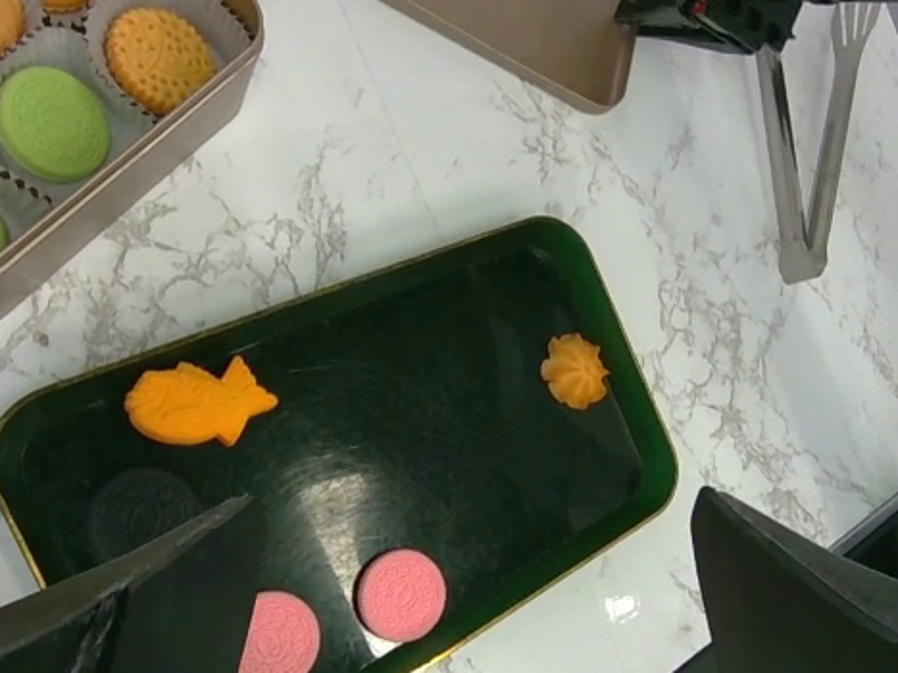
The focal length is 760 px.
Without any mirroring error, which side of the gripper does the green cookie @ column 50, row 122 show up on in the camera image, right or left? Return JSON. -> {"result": "left"}
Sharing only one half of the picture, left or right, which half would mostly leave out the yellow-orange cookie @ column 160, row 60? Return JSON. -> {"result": "right"}
